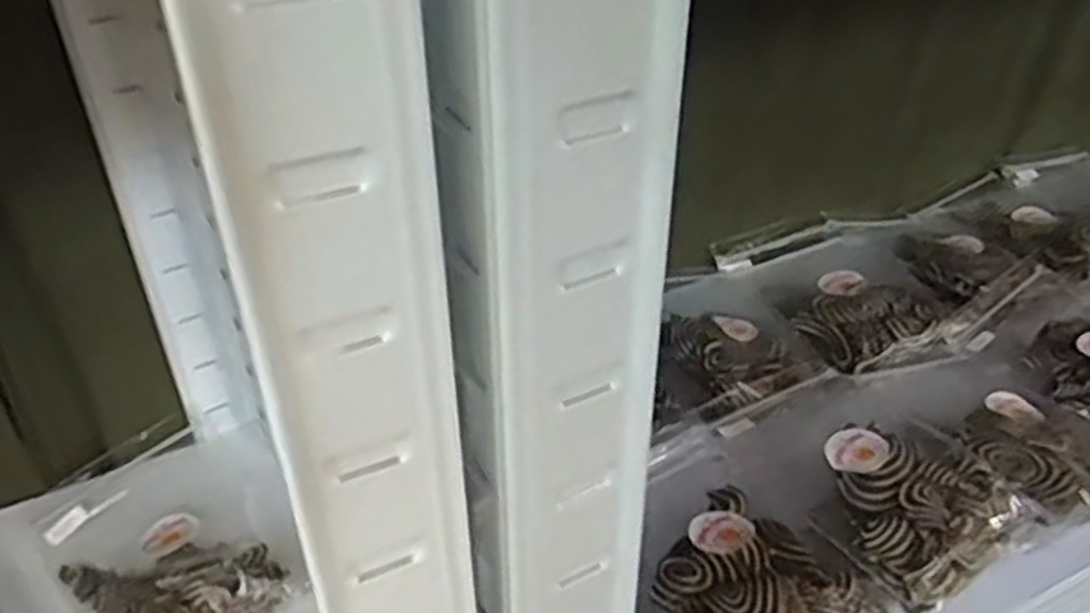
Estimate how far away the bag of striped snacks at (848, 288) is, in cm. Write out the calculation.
Opposite edges: (716, 254), (951, 313)
Real span ≈ 15.8 cm
Span in the image = √((951 − 716)² + (313 − 254)²) = 242 px
Focal length ≈ 920 px
Depth = focal length × real span / span in the image = 920 × 15.8 / 242 = 60.1 cm
